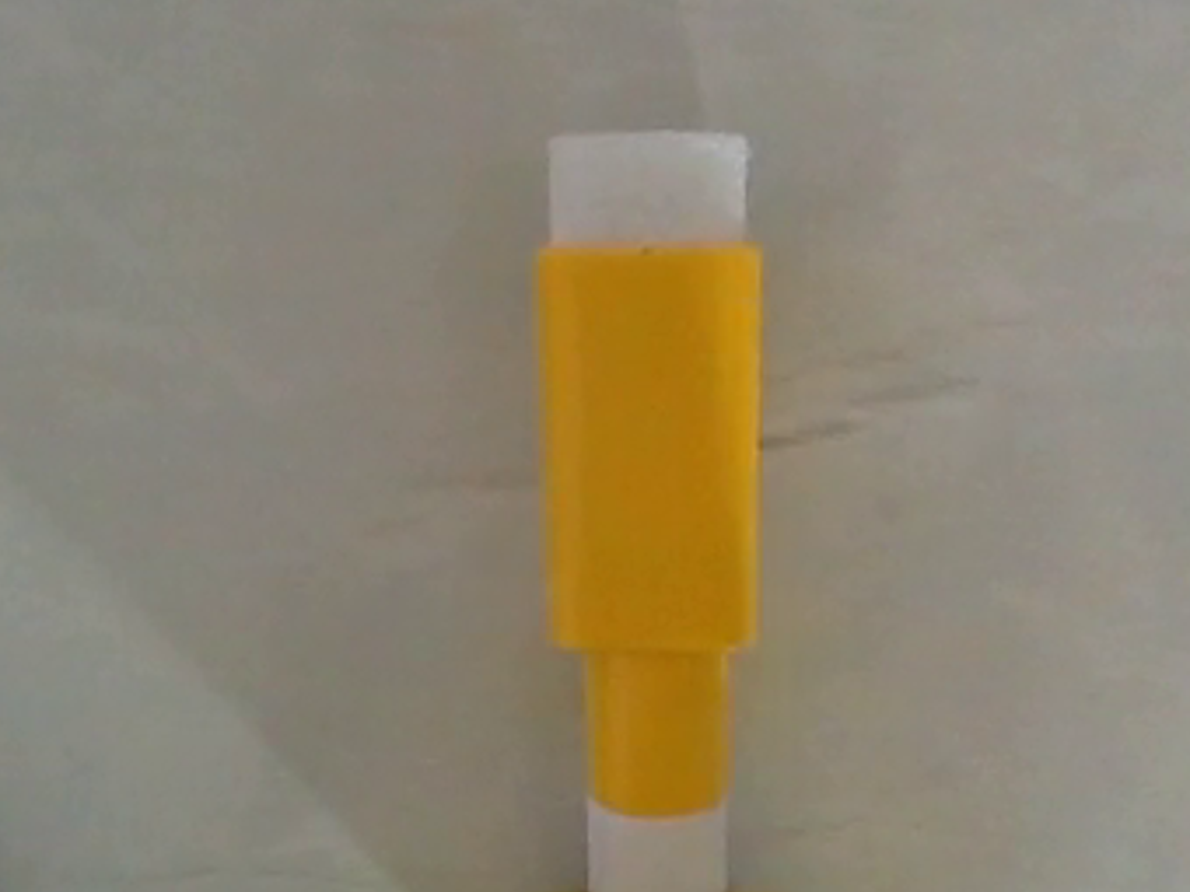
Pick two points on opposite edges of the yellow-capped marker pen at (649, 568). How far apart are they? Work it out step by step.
Real size ≈ 1.2 cm
Opposite edges: (551, 568), (754, 568)
Size in pixels = 754 − 551 = 203 px
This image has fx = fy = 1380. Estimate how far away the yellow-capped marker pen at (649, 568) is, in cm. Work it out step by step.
Depth = focal length × real size / size in pixels = 1380 × 1.2 / 203 = 8.2 cm
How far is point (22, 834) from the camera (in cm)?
9.3
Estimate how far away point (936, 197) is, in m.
0.088
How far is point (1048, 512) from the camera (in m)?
0.091
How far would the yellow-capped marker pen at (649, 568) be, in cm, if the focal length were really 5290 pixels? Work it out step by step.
Depth = focal length × real size / size in pixels = 5290 × 1.2 / 203 = 31.3 cm
